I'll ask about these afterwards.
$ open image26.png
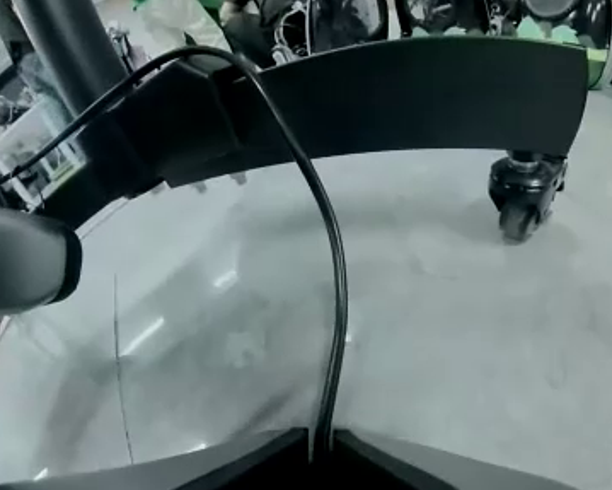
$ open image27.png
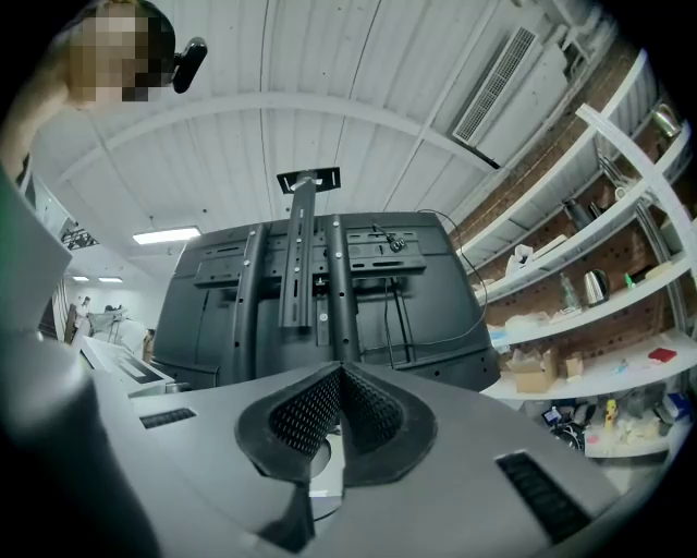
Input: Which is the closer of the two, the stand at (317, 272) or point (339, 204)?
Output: stand at (317, 272)
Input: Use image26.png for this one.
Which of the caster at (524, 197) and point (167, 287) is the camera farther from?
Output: point (167, 287)
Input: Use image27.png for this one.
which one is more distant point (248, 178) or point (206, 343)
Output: point (248, 178)
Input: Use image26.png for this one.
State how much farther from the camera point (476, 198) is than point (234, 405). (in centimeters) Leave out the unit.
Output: 7.3
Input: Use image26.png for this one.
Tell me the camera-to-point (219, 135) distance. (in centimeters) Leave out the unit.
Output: 14.6
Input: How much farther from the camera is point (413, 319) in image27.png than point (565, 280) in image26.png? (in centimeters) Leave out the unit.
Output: 31.5
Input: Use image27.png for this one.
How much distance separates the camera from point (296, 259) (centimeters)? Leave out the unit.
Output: 42.0
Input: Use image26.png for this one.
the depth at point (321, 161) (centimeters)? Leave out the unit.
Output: 33.6
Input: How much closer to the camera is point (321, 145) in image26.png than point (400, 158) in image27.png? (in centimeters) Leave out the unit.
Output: 134.4
